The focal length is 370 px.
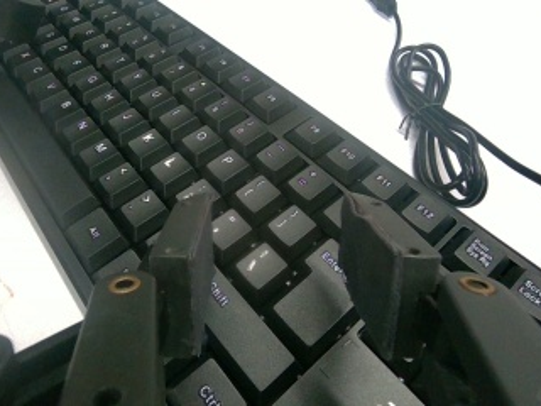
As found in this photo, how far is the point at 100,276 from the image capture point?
12.4 centimetres

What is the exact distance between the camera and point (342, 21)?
10.29 inches

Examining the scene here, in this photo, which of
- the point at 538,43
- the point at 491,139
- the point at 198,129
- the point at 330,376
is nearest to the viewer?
the point at 330,376

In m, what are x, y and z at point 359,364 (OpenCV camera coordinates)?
(0.027, 0.049, 0.113)

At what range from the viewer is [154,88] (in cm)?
17.7

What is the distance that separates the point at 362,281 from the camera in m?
0.087

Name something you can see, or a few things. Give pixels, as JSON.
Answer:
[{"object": "cable", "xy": [435, 127]}]

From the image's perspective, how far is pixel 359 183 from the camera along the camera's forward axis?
0.485 ft

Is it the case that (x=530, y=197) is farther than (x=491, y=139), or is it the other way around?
(x=491, y=139)

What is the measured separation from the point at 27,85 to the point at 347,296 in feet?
0.604

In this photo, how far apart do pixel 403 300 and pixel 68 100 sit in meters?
0.174

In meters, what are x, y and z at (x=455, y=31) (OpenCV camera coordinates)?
(0.126, -0.118, 0.260)

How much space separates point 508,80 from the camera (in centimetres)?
23.0

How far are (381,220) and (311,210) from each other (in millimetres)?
58

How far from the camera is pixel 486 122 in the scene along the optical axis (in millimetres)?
207

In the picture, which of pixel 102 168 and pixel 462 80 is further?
pixel 462 80

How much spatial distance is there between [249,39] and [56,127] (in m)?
0.138

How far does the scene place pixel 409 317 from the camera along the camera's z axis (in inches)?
2.92
